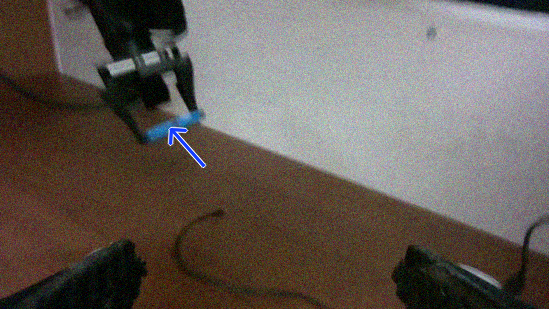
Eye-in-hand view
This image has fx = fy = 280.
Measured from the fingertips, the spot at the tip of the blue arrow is 273 millimeters away.
